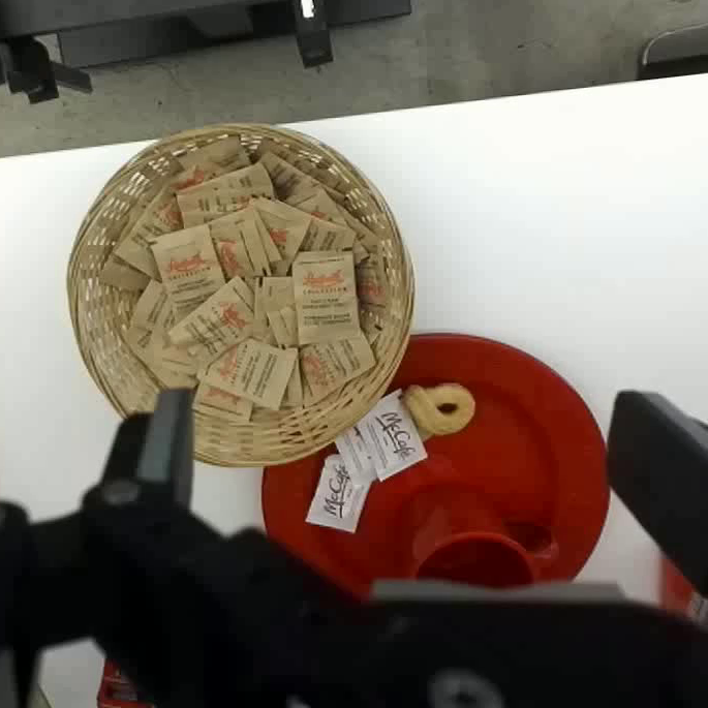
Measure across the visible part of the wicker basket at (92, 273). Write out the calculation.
Actual size ≈ 23.6 cm
Edges: (92, 204), (393, 378)
Apparent size = √((393 − 92)² + (378 − 204)²) = 348 px
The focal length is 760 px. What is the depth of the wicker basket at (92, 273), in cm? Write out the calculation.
Distance = focal length × actual size / apparent size = 760 × 23.6 / 348 = 51.5 cm
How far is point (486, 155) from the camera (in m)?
0.546
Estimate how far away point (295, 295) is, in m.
0.539
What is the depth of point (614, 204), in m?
0.549
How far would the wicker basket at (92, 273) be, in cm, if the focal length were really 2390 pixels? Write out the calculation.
Distance = focal length × actual size / apparent size = 2390 × 23.6 / 348 = 162.1 cm
